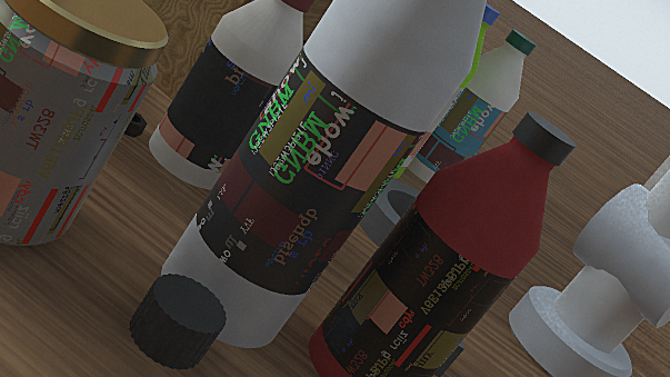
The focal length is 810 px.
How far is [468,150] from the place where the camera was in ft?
2.825

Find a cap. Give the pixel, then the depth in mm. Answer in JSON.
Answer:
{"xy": [177, 321], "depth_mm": 379}

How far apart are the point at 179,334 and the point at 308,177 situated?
96mm

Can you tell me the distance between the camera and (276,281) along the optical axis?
41.8 cm

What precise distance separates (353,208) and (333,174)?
26 millimetres

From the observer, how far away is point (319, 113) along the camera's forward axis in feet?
1.256

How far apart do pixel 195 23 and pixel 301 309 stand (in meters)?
0.260

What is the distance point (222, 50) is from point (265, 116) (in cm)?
13.2

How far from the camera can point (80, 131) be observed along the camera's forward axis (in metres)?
0.363

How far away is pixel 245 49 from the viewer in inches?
20.33

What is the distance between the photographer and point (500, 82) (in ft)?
2.722

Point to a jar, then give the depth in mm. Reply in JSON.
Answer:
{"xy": [33, 100], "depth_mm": 346}

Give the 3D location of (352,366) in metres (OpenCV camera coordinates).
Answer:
(0.010, 0.097, 0.448)

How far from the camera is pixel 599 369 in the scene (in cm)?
63.0

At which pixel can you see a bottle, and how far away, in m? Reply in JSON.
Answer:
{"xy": [476, 108], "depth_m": 0.838}

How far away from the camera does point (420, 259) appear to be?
42.5 centimetres

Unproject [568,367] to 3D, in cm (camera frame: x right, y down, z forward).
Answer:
(17.8, 13.6, 63.2)
